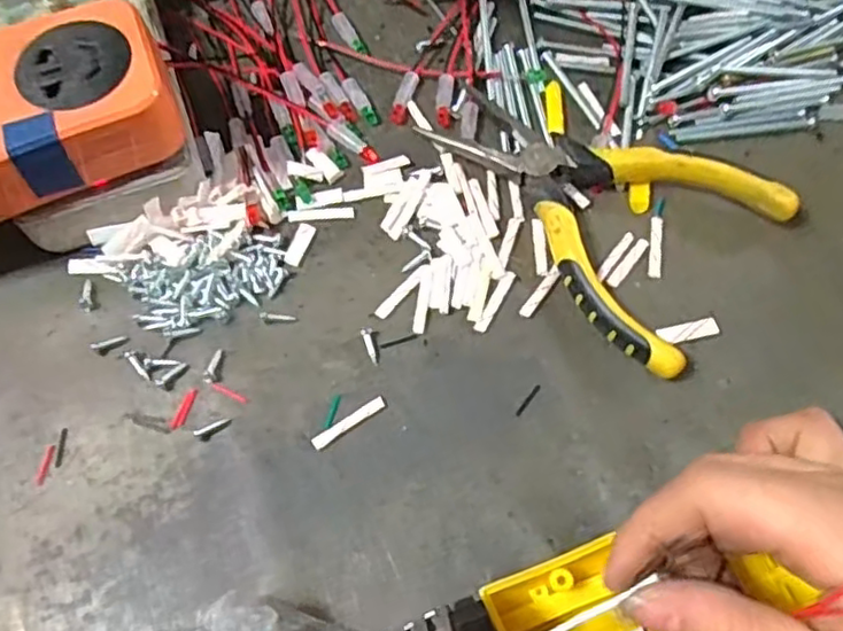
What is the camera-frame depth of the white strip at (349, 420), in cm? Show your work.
Edges: (313, 447), (384, 400)
True size parallel to the image plane ~ 3.2 cm
Size in the image = sqrt((384 - 313)**2 + (447 - 400)**2) = 85 px
Focal length ~ 720 px
Distance = focal length * true size / size in the image = 720 * 3.2 / 85 = 27.1 cm
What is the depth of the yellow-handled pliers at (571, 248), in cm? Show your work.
Edges: (416, 127), (800, 207)
True size parallel to the image plane ~ 16.4 cm
Size in the image = sqrt((800 - 416)**2 + (207 - 127)**2) = 392 px
Distance = focal length * true size / size in the image = 720 * 16.4 / 392 = 30.1 cm
